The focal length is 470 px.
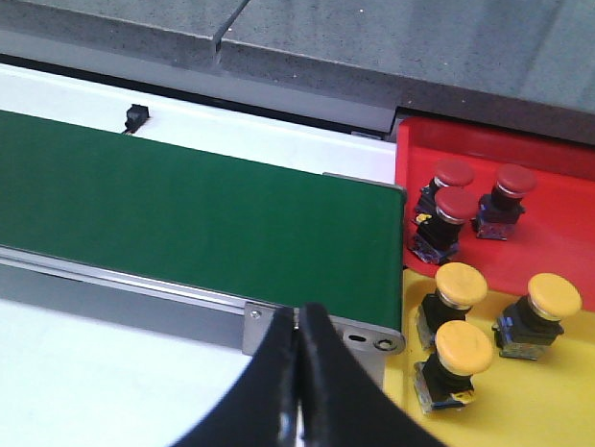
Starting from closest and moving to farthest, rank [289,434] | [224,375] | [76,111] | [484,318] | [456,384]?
1. [289,434]
2. [456,384]
3. [224,375]
4. [484,318]
5. [76,111]

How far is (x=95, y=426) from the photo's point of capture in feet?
1.081

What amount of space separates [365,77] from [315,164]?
0.374 ft

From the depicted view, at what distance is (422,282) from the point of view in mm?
410

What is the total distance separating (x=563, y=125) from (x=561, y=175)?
75mm

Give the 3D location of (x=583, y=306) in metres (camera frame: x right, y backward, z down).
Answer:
(0.242, -0.405, 0.070)

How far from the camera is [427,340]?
0.385 metres

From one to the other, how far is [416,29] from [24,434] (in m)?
0.601

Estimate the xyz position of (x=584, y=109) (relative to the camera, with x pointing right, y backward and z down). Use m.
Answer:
(0.312, -0.515, -0.124)

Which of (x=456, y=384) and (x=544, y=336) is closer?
(x=456, y=384)

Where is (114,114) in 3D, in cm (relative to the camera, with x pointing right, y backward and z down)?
(-22.5, -58.2, -13.3)

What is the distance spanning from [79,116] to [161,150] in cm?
20.9

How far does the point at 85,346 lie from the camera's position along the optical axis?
369mm

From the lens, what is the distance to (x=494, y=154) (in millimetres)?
581

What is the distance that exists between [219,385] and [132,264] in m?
0.111

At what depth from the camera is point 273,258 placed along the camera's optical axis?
359 mm

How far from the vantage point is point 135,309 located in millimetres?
394

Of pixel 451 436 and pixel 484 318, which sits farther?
pixel 484 318

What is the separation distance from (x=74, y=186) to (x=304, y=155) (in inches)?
10.51

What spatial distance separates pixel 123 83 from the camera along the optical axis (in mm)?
623

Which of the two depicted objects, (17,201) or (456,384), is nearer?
(456,384)

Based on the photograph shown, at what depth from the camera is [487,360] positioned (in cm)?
30.9

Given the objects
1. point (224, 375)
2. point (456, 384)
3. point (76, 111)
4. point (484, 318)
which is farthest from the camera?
point (76, 111)
